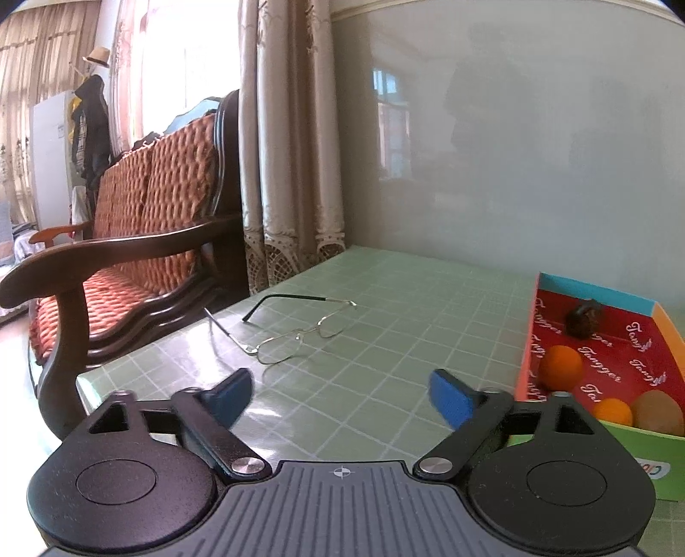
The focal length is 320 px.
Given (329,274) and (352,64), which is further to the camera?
(352,64)

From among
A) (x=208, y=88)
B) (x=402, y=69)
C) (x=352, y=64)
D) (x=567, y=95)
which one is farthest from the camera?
(x=208, y=88)

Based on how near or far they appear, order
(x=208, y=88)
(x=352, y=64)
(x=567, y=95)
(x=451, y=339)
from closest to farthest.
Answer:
1. (x=451, y=339)
2. (x=567, y=95)
3. (x=352, y=64)
4. (x=208, y=88)

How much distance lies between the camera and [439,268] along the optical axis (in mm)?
499

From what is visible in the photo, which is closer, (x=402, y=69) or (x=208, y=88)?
(x=402, y=69)

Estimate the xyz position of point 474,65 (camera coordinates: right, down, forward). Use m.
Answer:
(0.232, -0.403, 0.416)

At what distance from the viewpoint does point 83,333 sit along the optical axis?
0.448m

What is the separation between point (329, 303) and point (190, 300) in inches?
17.43

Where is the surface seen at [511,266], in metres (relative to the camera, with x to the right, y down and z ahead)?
(0.301, -0.052, 0.508)

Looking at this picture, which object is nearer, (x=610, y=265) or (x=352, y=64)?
(x=610, y=265)

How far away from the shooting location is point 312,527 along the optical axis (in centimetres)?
4.4

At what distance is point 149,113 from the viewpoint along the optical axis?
4.155 ft

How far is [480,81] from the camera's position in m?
0.424

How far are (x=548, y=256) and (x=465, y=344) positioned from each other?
306 mm

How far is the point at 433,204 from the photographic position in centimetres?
56.2

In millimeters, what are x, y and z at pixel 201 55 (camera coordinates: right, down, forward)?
(-562, -964, 922)

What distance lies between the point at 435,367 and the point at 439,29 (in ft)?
1.916

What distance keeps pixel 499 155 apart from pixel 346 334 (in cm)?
40.4

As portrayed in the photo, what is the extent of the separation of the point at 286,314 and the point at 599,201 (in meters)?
0.510

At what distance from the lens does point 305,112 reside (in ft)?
1.859

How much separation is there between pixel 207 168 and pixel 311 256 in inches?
13.54

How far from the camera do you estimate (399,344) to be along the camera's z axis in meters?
0.303

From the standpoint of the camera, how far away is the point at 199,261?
28.14 inches
